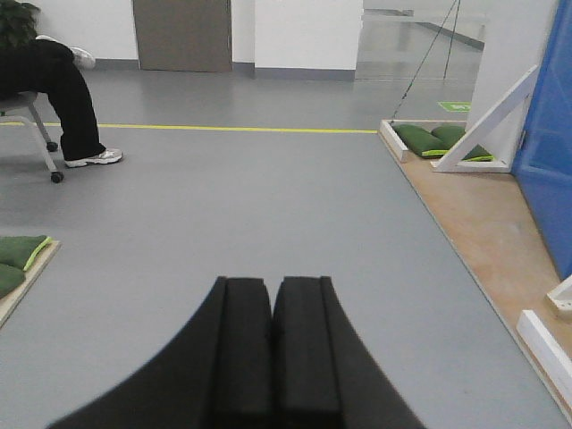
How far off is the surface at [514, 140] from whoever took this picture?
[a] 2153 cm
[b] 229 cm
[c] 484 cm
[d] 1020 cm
b
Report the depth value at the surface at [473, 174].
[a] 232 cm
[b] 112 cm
a
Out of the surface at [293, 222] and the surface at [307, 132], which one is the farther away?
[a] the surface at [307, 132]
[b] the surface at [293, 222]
a
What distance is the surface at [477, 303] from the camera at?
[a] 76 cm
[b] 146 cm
b
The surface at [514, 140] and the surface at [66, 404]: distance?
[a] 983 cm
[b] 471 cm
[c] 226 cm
c
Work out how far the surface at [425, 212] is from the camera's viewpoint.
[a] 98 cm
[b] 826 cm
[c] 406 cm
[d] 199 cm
d
